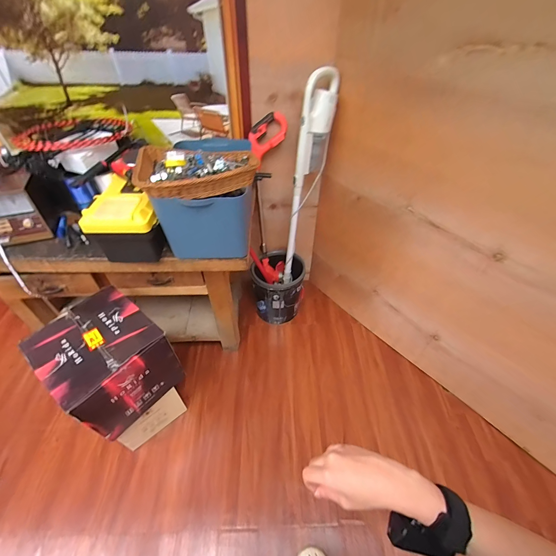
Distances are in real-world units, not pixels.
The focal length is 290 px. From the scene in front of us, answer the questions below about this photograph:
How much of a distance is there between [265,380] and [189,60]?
1.455 metres

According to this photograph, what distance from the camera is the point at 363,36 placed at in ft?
3.133

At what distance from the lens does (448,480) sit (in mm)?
1276

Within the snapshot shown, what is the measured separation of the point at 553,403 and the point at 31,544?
2.015 metres

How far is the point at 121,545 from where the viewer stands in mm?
1046

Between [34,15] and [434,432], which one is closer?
[34,15]

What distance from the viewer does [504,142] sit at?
0.816 m

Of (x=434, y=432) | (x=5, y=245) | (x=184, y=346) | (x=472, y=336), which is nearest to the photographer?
(x=5, y=245)

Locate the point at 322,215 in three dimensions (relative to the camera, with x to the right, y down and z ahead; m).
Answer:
(0.246, -0.342, 1.580)

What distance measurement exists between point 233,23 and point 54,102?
0.797 meters

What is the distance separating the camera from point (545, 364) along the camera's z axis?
3.495 ft

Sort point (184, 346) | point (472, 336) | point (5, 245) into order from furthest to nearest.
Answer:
1. point (184, 346)
2. point (472, 336)
3. point (5, 245)

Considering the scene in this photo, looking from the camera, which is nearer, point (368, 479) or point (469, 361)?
point (368, 479)

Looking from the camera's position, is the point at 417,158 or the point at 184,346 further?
the point at 184,346

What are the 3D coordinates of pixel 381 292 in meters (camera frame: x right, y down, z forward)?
(0.550, 0.077, 1.523)

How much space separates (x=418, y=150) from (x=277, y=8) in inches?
27.56

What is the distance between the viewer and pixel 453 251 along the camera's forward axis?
1104 millimetres

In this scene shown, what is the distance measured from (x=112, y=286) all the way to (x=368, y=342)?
1.344 meters

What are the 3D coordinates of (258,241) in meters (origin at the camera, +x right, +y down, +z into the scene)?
(-0.104, -0.202, 1.570)

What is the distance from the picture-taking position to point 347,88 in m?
1.091

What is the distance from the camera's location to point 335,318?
1.781 m

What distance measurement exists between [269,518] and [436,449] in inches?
31.92

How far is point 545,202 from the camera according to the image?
2.708ft
